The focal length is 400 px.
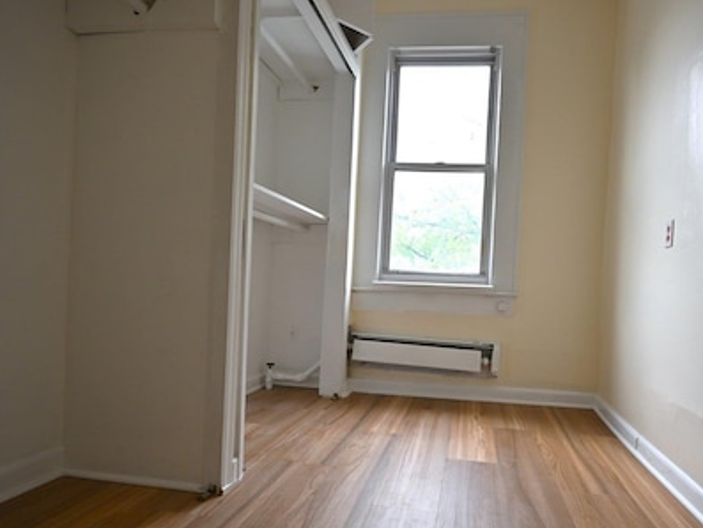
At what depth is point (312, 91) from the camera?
2904mm

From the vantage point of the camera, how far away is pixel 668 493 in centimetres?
124

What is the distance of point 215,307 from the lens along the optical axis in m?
1.41

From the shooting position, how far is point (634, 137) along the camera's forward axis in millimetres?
1993

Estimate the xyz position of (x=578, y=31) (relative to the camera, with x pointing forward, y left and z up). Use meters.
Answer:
(2.54, -1.54, 1.56)

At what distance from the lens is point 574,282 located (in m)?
2.44

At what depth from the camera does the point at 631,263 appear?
1.90m

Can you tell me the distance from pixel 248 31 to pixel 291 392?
2.07m

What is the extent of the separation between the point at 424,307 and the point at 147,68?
75.7 inches

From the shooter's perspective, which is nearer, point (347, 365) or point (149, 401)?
point (149, 401)

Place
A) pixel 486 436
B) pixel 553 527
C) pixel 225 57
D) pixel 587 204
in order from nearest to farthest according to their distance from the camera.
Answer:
pixel 553 527
pixel 225 57
pixel 486 436
pixel 587 204

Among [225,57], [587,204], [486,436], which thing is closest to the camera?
[225,57]

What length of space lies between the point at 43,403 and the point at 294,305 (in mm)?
1514

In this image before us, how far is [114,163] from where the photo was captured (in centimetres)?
154

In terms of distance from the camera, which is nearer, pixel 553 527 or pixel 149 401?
pixel 553 527

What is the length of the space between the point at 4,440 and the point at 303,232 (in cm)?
182

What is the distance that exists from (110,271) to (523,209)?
2269mm

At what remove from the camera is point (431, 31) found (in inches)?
113

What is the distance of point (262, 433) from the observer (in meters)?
1.96

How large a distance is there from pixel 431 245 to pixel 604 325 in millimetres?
1278

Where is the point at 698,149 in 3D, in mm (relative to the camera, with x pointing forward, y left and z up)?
(1319, -1321, 436)

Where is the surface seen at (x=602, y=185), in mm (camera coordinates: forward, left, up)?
(2430, -1693, 526)

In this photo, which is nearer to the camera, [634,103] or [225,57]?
[225,57]
